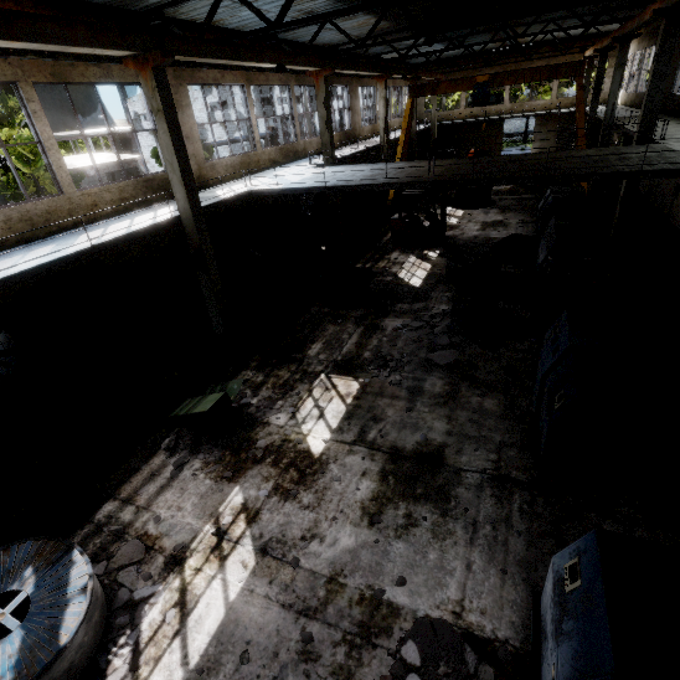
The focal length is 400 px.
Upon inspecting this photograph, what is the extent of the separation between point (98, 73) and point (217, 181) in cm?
544

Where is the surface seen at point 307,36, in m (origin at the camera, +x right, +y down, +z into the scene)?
(-1.65, -15.10, 19.96)

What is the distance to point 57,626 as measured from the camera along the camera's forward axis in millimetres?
4899

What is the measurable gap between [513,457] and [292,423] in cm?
471

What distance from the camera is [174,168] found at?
1069 centimetres

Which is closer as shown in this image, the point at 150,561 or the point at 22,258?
the point at 150,561

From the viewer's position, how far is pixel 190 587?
6.09m

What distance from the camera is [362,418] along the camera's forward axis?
9106 mm

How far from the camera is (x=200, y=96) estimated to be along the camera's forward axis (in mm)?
51490

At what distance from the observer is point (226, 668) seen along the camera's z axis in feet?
16.8

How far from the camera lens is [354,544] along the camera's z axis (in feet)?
21.2

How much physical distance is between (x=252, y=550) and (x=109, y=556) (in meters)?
2.50

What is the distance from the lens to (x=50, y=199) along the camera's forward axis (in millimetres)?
10558

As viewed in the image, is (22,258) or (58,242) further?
(58,242)

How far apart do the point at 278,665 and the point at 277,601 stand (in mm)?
806

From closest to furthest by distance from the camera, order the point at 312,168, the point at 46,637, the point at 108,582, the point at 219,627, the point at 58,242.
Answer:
the point at 46,637 < the point at 219,627 < the point at 108,582 < the point at 58,242 < the point at 312,168

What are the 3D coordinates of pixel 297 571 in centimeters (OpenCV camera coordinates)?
(-67, 363, 616)

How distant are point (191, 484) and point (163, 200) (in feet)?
34.2

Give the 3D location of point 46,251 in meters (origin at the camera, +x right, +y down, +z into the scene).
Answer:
(-6.88, -2.07, 9.20)

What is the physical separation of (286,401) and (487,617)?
240 inches

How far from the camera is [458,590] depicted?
571 cm

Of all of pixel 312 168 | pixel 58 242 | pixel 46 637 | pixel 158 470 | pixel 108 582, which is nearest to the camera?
pixel 46 637

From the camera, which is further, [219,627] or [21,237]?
[21,237]
